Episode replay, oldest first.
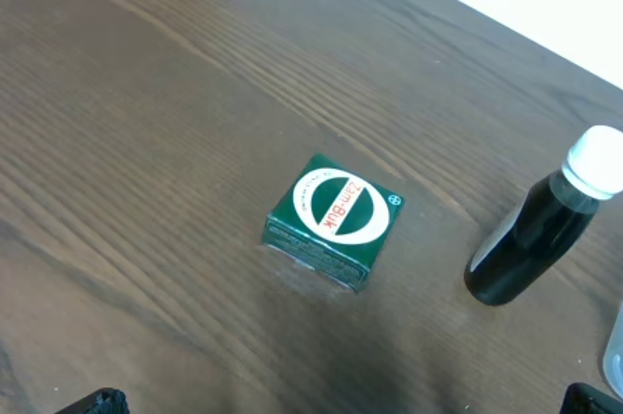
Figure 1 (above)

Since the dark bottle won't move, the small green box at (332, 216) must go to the right in the image to meet it.
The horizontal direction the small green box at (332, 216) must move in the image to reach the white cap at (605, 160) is right.
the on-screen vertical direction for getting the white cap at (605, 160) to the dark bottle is down
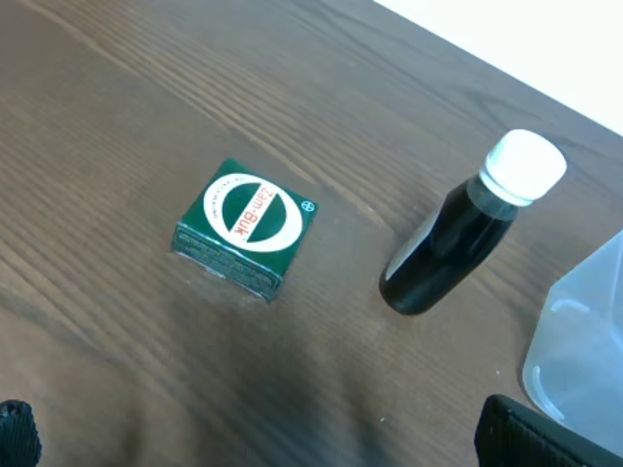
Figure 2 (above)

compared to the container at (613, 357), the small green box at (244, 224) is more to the left in this shot.
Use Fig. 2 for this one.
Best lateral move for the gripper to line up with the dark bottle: right.
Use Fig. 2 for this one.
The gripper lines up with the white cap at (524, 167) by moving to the right.
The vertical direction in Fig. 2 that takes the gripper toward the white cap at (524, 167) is up.
